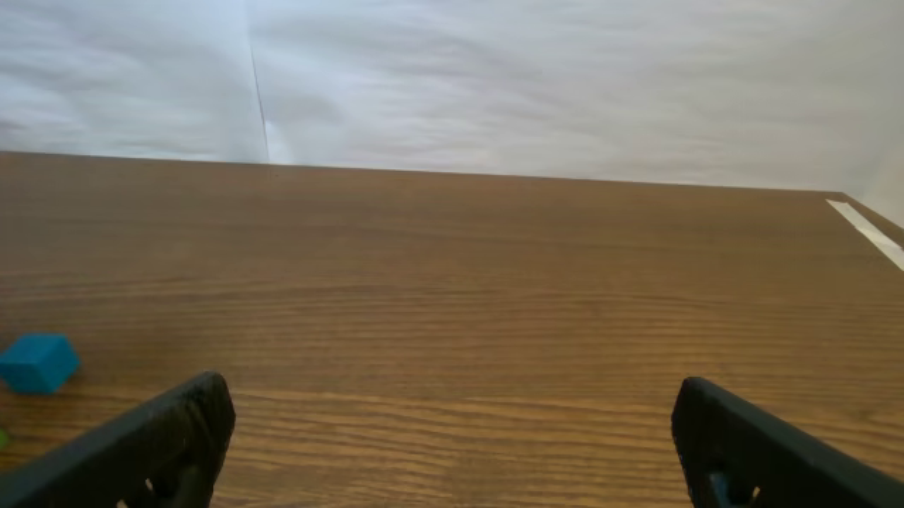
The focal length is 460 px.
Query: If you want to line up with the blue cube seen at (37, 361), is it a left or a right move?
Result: Left.
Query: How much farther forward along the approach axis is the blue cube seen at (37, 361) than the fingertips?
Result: 14.5 cm.
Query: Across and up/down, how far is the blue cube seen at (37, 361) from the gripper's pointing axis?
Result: Left 26.3 cm and down 12.0 cm.
